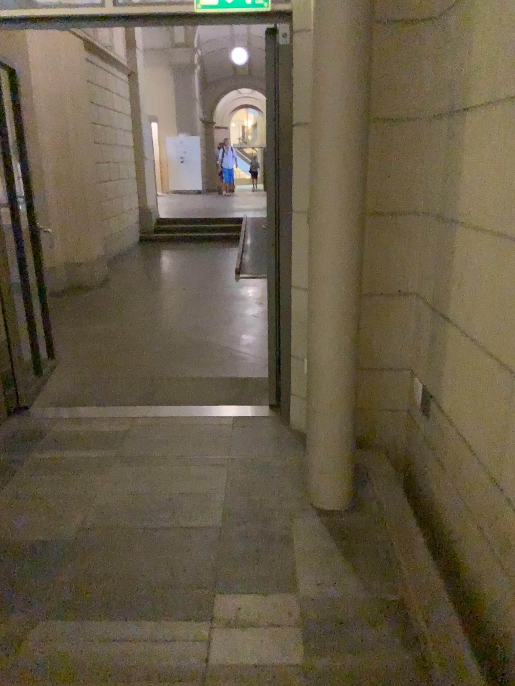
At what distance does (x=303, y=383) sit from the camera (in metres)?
3.05

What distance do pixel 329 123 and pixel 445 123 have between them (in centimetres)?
61

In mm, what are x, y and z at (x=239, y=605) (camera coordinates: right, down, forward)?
(-61, 939, 1976)

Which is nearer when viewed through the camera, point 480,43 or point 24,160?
point 480,43

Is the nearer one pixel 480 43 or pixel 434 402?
pixel 480 43

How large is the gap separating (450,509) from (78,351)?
323 centimetres

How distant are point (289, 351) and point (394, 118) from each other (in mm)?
1312

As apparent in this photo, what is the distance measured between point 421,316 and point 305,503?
1013 millimetres

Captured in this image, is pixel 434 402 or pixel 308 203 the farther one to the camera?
pixel 308 203

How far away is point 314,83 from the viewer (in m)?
2.58

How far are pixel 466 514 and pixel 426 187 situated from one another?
54.4 inches

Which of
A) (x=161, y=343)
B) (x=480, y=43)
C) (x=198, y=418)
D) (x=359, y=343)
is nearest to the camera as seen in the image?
(x=480, y=43)

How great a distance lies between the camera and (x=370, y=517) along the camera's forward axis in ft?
7.86

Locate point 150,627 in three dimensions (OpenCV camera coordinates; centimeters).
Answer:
(-35, 97, 189)

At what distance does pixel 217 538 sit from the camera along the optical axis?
233 centimetres

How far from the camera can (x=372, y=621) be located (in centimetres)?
190

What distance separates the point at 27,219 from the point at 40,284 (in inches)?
16.7

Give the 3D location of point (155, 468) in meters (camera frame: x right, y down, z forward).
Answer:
(-0.51, 0.67, 2.86)

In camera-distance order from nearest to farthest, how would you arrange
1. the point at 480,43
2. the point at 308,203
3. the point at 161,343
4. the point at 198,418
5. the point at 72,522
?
1. the point at 480,43
2. the point at 72,522
3. the point at 308,203
4. the point at 198,418
5. the point at 161,343

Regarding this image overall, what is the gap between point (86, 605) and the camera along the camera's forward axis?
198 cm

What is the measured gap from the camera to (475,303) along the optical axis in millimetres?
2027

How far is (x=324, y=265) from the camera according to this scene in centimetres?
222

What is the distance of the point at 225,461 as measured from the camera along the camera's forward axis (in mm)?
2932
